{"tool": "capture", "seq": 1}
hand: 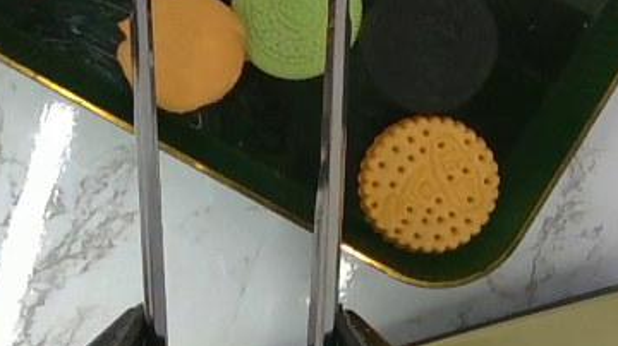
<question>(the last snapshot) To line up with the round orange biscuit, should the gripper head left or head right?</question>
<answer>Left.</answer>
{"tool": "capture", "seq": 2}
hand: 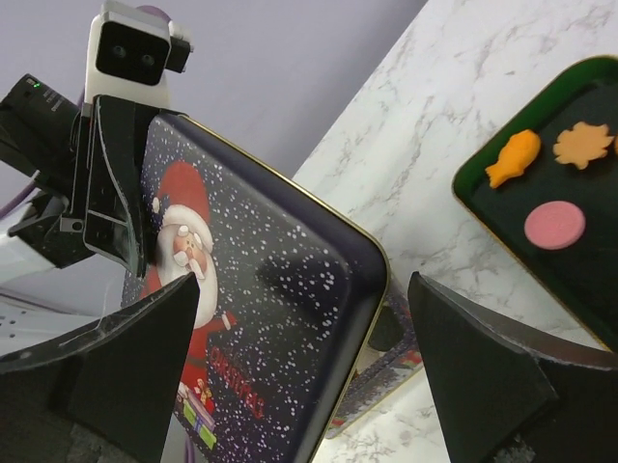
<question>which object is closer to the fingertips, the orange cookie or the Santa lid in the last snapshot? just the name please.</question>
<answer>The Santa lid.</answer>
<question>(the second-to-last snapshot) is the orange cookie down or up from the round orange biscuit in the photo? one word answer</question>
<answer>Down.</answer>
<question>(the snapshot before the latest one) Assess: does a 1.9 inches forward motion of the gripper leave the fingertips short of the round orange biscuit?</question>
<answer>Yes.</answer>
